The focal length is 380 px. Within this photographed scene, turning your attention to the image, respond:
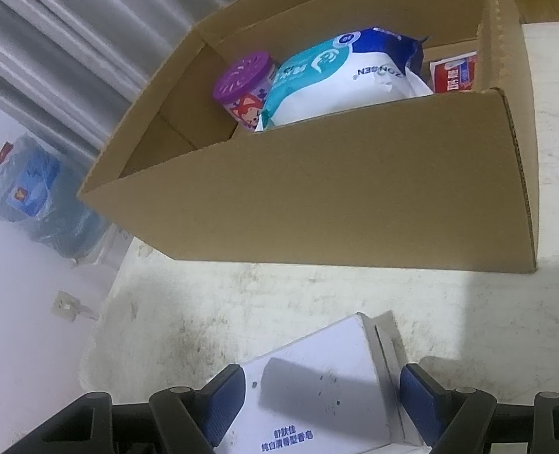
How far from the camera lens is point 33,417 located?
0.98m

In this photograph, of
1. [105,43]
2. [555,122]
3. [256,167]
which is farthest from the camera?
[105,43]

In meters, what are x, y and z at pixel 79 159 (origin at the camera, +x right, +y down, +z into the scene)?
(-0.599, -0.215, 1.023)

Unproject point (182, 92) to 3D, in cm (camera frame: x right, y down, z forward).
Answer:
(-9.6, -13.3, 35.5)

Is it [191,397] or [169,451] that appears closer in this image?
[169,451]

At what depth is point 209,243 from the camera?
270mm

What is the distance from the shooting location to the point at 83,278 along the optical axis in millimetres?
1189

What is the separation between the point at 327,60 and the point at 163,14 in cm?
54.7

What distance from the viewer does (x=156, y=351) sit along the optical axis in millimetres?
303

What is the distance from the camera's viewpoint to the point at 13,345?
973 mm

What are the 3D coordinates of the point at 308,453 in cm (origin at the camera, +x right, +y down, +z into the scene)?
(0.8, 7.7, 11.4)

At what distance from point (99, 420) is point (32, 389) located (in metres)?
1.32

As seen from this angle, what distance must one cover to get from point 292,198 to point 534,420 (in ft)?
0.44

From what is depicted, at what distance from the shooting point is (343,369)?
0.12m

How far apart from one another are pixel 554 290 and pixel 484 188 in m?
0.07

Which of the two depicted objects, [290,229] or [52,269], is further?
[52,269]

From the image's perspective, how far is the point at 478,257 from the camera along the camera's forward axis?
161 mm

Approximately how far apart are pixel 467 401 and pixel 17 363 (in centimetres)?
133.3

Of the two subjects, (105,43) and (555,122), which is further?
(105,43)

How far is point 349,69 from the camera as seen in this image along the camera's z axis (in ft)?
0.74

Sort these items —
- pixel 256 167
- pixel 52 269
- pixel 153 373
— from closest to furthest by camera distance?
pixel 256 167
pixel 153 373
pixel 52 269

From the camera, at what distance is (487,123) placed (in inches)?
3.75

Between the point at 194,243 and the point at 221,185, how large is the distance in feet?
0.35
